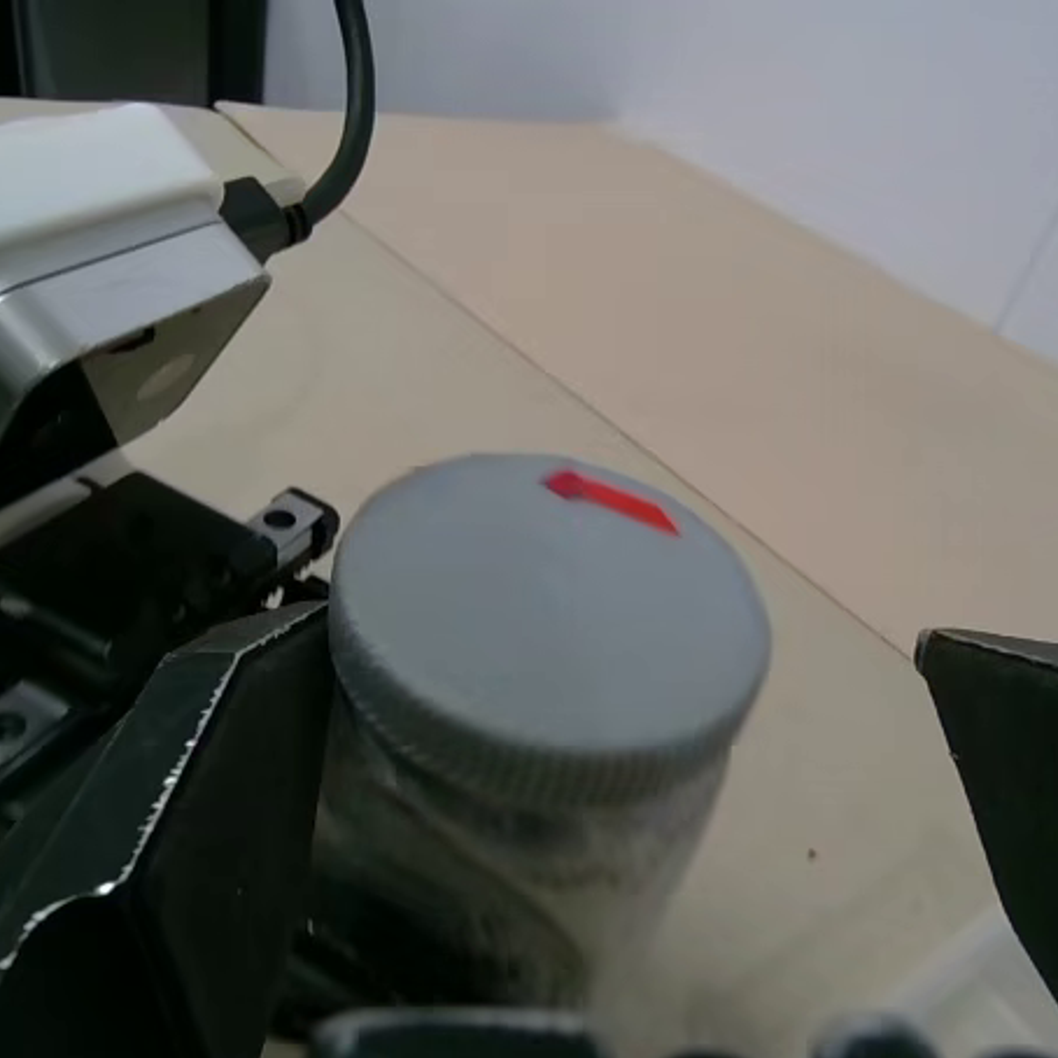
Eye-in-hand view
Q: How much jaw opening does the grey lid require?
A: ~4.5 cm
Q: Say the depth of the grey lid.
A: ~9.2 cm
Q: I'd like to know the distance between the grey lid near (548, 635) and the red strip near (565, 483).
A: ~2.6 cm
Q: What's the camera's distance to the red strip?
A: ~11.1 cm
